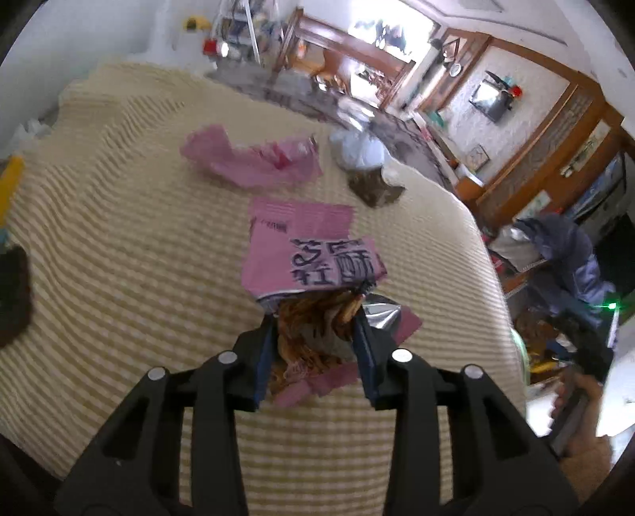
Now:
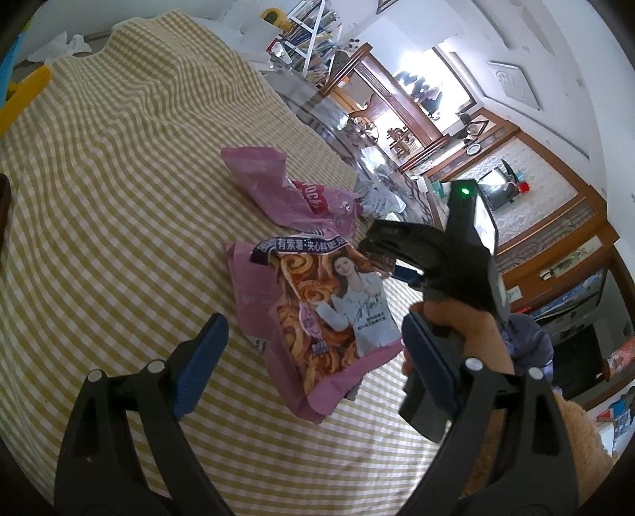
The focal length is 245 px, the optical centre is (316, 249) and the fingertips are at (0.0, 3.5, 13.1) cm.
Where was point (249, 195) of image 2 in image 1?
[216, 175]
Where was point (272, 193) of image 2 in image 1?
[234, 165]
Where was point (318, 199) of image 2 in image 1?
[276, 153]
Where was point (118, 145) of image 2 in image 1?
[94, 183]
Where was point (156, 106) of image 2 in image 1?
[116, 140]
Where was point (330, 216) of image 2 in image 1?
[293, 165]
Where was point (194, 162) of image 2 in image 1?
[161, 169]
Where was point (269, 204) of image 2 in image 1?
[235, 175]
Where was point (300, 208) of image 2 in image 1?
[264, 168]
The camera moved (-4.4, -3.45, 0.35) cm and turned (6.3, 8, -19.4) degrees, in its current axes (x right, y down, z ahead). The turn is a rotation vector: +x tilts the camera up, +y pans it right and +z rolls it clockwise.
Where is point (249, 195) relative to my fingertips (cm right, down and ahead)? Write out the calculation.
Same point in image 1: (216, 175)
Lens distortion: too large to triangulate
Depth: about 21.7 cm
Right of the camera: about -6.2 cm
Down from the camera: about -5.0 cm
From the fingertips = (right, down, depth) - fingertips = (-6.2, -5.0, 21.7) - (0.0, 3.5, 13.1) = (-6.2, -8.5, 8.6) cm
Is that point where the fingertips would close? no
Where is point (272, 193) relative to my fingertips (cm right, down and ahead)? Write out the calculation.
Same point in image 1: (234, 165)
Lens distortion: too large to triangulate
Depth: about 20.1 cm
Right of the camera = (x - centre x) * depth / focal length = (272 - 316) * 20.1 / 245 = -3.6 cm
Down from the camera = (y - centre y) * depth / focal length = (193 - 249) * 20.1 / 245 = -4.6 cm
From the fingertips = (right, down, depth) - fingertips = (-3.6, -4.6, 20.1) - (0.0, 3.5, 13.1) = (-3.6, -8.1, 7.0) cm
Is that point where the fingertips would close? no
